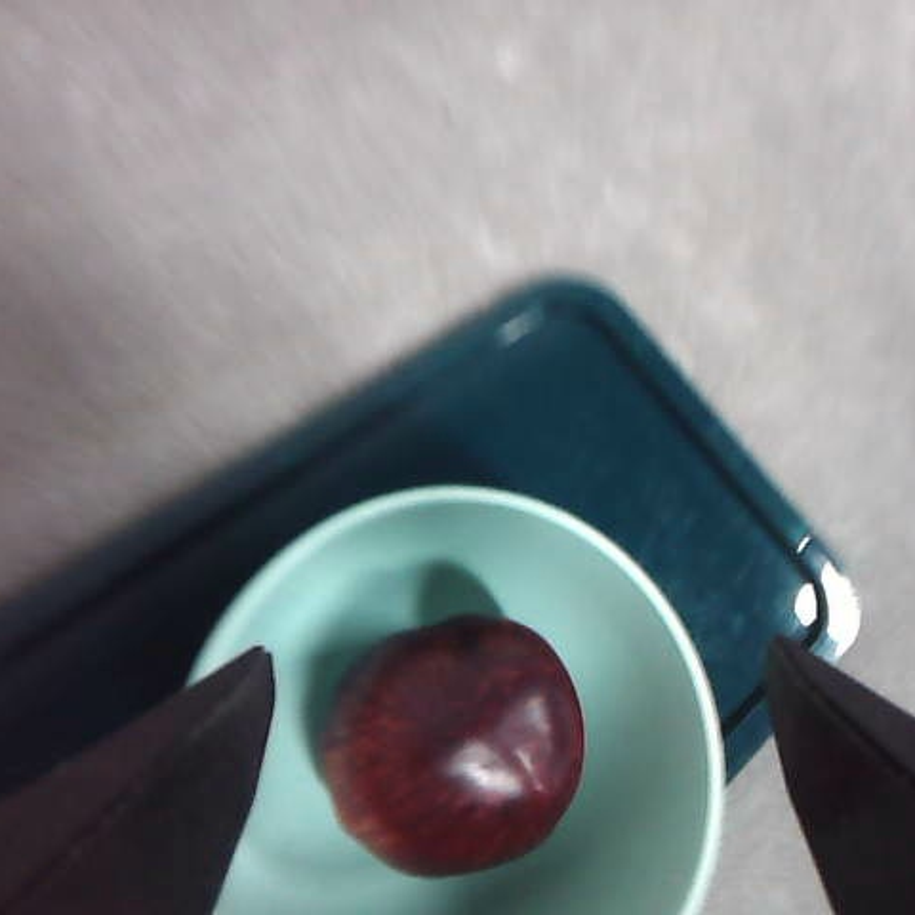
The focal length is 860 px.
Left of the end effector or right of it, where's the pale green bowl at [662, 650]? Format: JSON
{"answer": "right"}
Along the approach direction, how far must the gripper still advance to reach the pale green bowl at [662, 650]? Use inches. Format: JSON
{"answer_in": 3.3}
